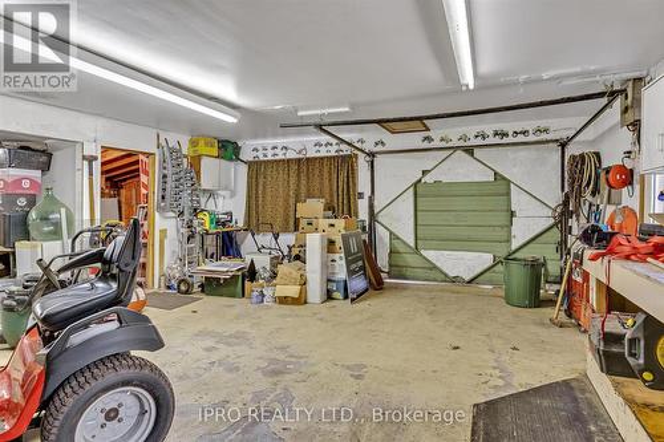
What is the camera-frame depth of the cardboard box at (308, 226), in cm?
628.1
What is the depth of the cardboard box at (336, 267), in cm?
566.4
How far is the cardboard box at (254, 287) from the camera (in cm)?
573.8
